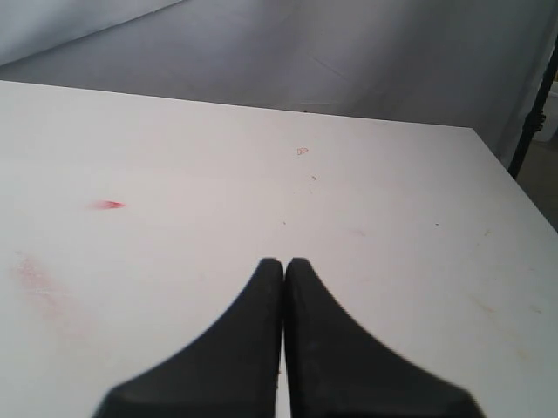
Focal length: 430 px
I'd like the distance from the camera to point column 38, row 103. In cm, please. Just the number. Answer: 60.8
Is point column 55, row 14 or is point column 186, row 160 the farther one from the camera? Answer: point column 55, row 14
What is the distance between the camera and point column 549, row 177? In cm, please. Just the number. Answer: 131.1
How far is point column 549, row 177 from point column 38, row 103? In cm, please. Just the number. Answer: 135.5
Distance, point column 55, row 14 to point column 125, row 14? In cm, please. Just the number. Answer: 13.8
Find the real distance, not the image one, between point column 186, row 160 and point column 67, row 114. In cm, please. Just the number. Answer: 19.9
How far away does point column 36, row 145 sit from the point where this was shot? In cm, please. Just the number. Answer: 51.2
